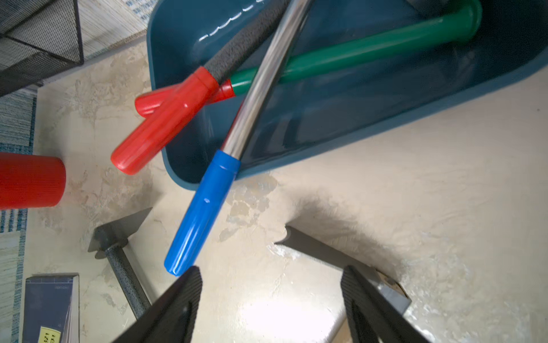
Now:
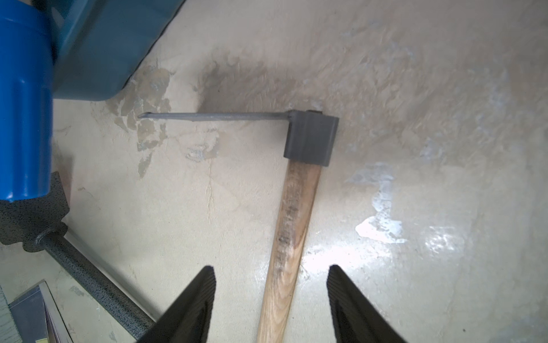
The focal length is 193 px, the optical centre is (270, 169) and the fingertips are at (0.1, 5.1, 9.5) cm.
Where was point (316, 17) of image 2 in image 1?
[405, 211]
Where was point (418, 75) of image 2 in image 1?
[469, 286]
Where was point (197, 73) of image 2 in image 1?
[300, 196]
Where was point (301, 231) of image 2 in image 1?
out of view
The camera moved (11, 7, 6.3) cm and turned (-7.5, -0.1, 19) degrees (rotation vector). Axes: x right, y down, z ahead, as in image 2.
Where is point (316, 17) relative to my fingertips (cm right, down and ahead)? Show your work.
In image 1: (405, 211)
Lens distortion: small, but non-square pixels can throw off triangulation
Depth ≈ 14.1 cm
Right of the camera ≈ 3.3 cm
Down from the camera ≈ -10.4 cm
From the fingertips = (right, down, depth) − fingertips = (3.3, -10.4, 14.1) − (0.1, 5.1, 9.5) = (3.2, -15.5, 4.6) cm
If I closed now, would that point be between the fingertips? no
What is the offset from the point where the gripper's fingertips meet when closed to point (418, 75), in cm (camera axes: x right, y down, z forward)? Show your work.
In image 1: (469, 286)
Lens distortion: small, but non-square pixels can throw off triangulation
Depth ≈ 12.6 cm
Right of the camera ≈ 9.7 cm
Down from the camera ≈ -5.8 cm
From the fingertips = (right, down, depth) − fingertips = (9.7, -5.8, 12.6) − (0.1, 5.1, 9.5) = (9.6, -10.9, 3.1) cm
If I closed now, would that point be between the fingertips? no
